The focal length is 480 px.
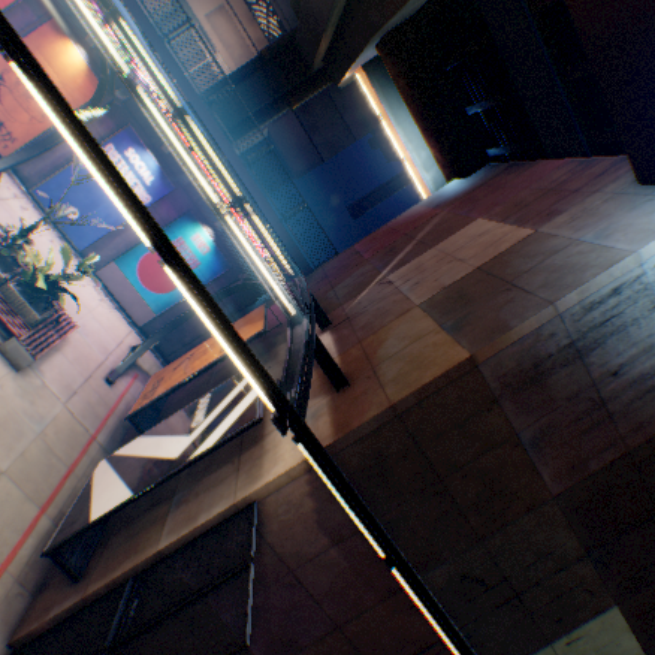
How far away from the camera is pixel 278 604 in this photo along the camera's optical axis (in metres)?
8.71

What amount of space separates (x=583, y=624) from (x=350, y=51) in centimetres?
1901

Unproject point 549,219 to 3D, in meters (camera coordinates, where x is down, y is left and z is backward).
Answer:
(-2.39, -4.84, -10.27)

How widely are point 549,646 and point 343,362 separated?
22.3 feet

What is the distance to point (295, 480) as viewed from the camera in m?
7.98

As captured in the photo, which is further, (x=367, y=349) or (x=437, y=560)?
(x=367, y=349)

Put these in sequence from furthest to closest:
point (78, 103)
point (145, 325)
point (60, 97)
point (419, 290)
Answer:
point (145, 325)
point (78, 103)
point (419, 290)
point (60, 97)

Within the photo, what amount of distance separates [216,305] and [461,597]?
24.3 ft

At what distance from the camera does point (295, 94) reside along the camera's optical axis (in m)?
25.4

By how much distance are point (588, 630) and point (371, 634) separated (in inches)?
170

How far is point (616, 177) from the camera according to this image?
398 inches

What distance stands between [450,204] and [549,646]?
12.1 metres

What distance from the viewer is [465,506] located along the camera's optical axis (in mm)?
8493

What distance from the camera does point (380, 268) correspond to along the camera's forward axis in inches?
563

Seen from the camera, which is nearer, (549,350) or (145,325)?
(549,350)

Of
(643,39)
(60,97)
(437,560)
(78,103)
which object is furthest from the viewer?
(78,103)

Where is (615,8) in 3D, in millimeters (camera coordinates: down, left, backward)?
(-5042, -4535, -7195)

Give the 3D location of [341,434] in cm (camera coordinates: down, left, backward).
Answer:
(170, -23, -784)

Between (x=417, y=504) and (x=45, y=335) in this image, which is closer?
(x=417, y=504)

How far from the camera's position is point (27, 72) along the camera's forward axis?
4252 millimetres

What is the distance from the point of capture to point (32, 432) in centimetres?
1129

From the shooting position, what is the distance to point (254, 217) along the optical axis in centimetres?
1147

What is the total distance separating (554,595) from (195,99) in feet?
57.8
